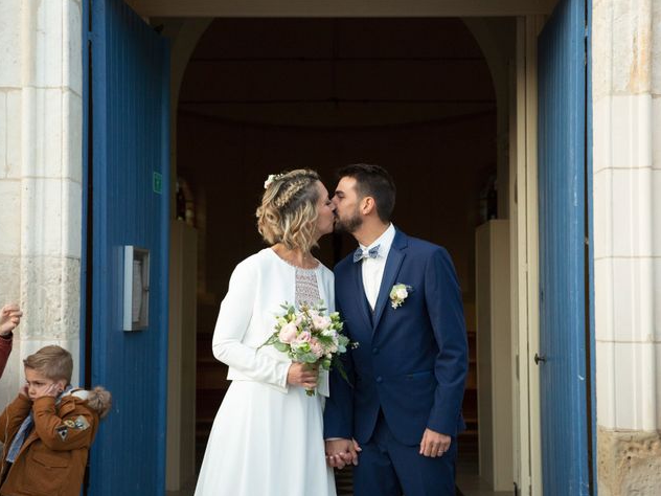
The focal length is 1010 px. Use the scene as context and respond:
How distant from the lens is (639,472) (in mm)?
4336

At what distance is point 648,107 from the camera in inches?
174

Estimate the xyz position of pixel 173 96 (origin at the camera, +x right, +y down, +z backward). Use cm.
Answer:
(-134, -129, -858)

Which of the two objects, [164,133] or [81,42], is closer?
[81,42]

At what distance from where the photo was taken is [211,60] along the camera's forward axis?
54.7ft

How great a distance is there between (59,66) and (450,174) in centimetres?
1434

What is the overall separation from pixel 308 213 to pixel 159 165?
6.86 ft

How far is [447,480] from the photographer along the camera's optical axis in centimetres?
429

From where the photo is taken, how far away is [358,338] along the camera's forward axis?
4.39 metres

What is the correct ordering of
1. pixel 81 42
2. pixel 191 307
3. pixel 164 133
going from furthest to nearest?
1. pixel 191 307
2. pixel 164 133
3. pixel 81 42

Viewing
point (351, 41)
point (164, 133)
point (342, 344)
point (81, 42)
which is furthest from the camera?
point (351, 41)

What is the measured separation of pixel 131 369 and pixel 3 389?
3.39 ft

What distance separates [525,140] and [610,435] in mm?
2392

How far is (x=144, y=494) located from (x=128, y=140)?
202 centimetres

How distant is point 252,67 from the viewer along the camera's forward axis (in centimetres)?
1706

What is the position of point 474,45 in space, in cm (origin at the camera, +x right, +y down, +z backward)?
(228, -320, -1596)

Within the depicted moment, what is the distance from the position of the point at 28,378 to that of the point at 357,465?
145 centimetres

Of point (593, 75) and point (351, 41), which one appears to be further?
point (351, 41)

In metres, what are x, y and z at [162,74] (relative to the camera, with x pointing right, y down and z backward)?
(-1.05, -1.08, -6.28)

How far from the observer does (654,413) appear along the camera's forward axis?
4.34 m

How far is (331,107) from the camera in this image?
59.6 ft

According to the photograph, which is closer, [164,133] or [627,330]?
[627,330]

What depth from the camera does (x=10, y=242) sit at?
182 inches
